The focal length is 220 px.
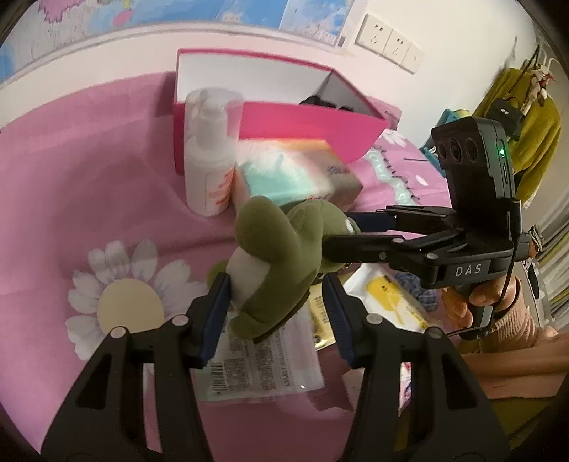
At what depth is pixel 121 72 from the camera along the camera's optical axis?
23.4 centimetres

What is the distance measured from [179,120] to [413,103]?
714mm

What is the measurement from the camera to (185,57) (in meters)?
0.234

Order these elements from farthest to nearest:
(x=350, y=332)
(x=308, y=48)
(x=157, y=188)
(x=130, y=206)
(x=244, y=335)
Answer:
(x=308, y=48) > (x=157, y=188) > (x=130, y=206) > (x=244, y=335) > (x=350, y=332)

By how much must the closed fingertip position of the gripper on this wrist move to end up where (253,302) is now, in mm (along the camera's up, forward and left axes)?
(-6, -23, 11)

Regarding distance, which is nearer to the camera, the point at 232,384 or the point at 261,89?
the point at 232,384

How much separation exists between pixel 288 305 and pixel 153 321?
0.367ft

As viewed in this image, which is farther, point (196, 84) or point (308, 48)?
point (308, 48)

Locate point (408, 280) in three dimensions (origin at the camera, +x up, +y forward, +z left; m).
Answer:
(-0.063, 0.203, -0.145)

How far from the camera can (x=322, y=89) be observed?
0.369 m

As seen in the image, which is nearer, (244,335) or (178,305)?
(244,335)

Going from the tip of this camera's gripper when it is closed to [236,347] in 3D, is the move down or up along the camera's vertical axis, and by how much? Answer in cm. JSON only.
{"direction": "down", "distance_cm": 5.3}

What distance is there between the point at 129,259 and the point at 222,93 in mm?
156

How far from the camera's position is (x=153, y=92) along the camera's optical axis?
0.901ft

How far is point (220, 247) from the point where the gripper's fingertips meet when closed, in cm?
8.2

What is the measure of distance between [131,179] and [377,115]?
34.5cm

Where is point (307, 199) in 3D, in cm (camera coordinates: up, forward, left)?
(2.1, 19.3, -2.8)

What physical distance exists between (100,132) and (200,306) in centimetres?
33.8

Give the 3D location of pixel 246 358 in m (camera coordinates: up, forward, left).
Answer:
(-0.095, 0.131, 0.020)

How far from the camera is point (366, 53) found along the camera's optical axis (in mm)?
359

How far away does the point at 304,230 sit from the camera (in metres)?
0.123

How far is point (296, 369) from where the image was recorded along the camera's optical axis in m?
0.129

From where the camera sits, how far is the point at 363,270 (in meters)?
0.192

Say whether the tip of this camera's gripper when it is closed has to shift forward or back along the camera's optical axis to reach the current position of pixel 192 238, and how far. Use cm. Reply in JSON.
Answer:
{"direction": "forward", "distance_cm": 6.0}

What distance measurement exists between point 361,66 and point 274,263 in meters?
0.522

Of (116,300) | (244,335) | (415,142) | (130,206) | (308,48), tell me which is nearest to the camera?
(244,335)

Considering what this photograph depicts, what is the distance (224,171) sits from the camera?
172mm
